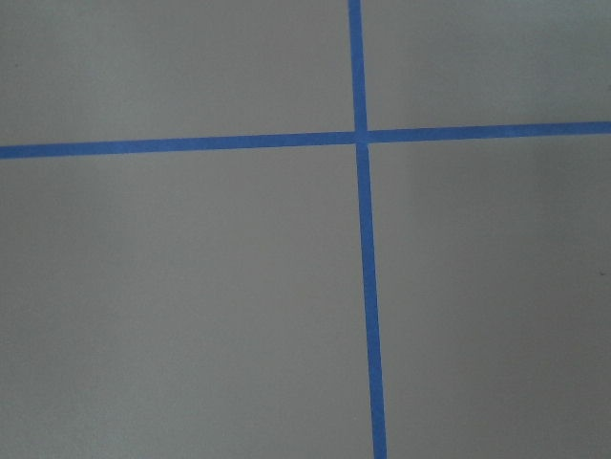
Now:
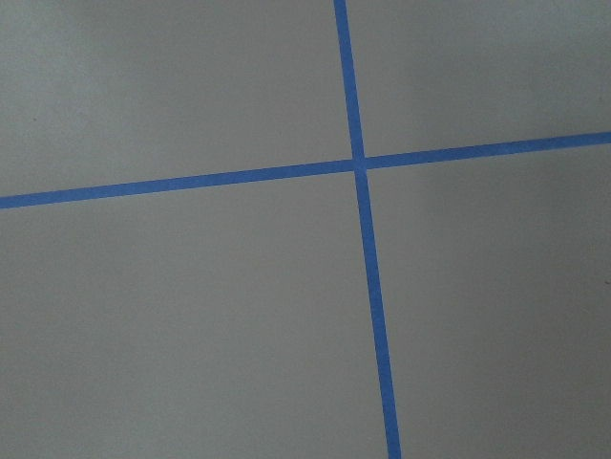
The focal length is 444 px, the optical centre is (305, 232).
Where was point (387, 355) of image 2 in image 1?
[377, 335]
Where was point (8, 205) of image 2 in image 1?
out of view
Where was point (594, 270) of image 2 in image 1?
[589, 260]
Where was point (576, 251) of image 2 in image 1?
[573, 241]
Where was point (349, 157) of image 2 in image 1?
[352, 129]
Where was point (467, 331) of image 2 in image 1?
[459, 315]
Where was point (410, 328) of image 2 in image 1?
[403, 309]
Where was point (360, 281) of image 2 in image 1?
[354, 258]
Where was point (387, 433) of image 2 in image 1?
[372, 413]
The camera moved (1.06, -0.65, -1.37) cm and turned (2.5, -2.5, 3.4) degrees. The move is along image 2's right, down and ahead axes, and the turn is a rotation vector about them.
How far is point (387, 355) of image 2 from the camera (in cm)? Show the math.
Same point in image 1: (377, 335)
Lens distortion: small
Without the rotation = (377, 335) rotated by (-2.5, 2.5, -3.4) degrees = (405, 351)
Shift in x = 405 − 387 = 18 px
Pixels from centre = 405 − 305 = 100 px
Depth = (focal length × move right − pixels from centre × move ahead) / shift = (444 × 1.06 − 100 × (-1.37)) / 18 = (470.64 − (-137)) / 18 = 607.64 / 18 = 33.8 cm
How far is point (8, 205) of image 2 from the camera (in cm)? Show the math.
Same point in image 1: out of view, so can't triangulate
Depth by eye ≈ 36.4 cm
